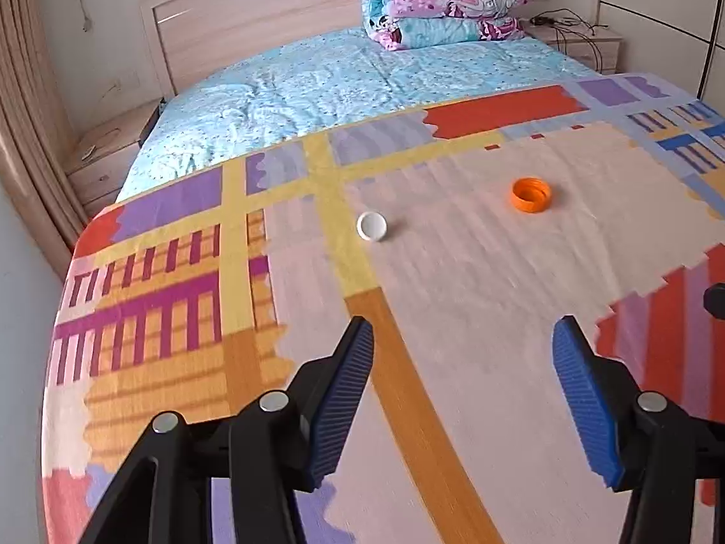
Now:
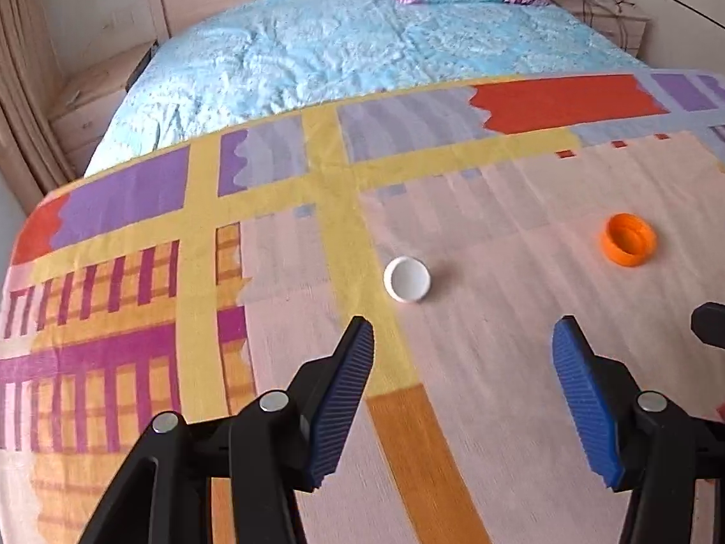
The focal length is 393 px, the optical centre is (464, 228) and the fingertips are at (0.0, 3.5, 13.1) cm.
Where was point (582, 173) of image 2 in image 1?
[503, 159]
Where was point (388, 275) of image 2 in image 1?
[359, 224]
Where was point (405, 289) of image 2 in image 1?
[370, 230]
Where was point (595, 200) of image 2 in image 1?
[510, 174]
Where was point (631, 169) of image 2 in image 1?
[544, 152]
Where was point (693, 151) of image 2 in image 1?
[605, 134]
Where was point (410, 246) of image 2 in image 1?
[376, 210]
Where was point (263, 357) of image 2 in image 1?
[279, 282]
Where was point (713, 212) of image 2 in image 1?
[615, 175]
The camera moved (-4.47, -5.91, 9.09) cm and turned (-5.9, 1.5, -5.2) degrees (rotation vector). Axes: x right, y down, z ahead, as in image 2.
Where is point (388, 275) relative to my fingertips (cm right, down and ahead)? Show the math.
Same point in image 1: (359, 224)
Lens distortion: small
Corrected for the turn = (359, 224) rotated by (5.9, -1.5, 5.2) degrees = (350, 173)
Disparity in y = 173 - 275 = -102 px
Pixels from centre = 173 - 228 = -55 px
Depth = (focal length · move down - pixels from centre · move ahead) / disparity = (393 · (-5.91) - (-55) · 9.09) / (-102) = (-2322.63 - (-499.95)) / (-102) = -1822.68 / (-102) = 17.9 cm
Right of the camera = (x - centre x) · depth / focal length = (388 - 464) · 17.9 / 393 = -3.5 cm
Down from the camera = (y - centre y) · depth / focal length = (275 - 228) · 17.9 / 393 = 2.1 cm
From the fingertips = (right, down, depth) - fingertips = (-3.5, 2.1, 17.9) - (0.0, 3.5, 13.1) = (-3.5, -1.4, 4.8) cm
Between the fingers? no
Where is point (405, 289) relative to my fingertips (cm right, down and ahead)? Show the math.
Same point in image 1: (370, 230)
Lens distortion: small
Corrected for the turn = (370, 230) rotated by (5.9, -1.5, 5.2) degrees = (361, 180)
Disparity in y = 180 - 289 = -109 px
Pixels from centre = 180 - 228 = -48 px
Depth = (focal length · move down - pixels from centre · move ahead) / disparity = (393 · (-5.91) - (-48) · 9.09) / (-109) = (-2322.63 - (-436.32)) / (-109) = -1886.31 / (-109) = 17.3 cm
Right of the camera = (x - centre x) · depth / focal length = (405 - 464) · 17.3 / 393 = -2.6 cm
Down from the camera = (y - centre y) · depth / focal length = (289 - 228) · 17.3 / 393 = 2.7 cm
From the fingertips = (right, down, depth) - fingertips = (-2.6, 2.7, 17.3) - (0.0, 3.5, 13.1) = (-2.6, -0.8, 4.2) cm
Between the fingers? no
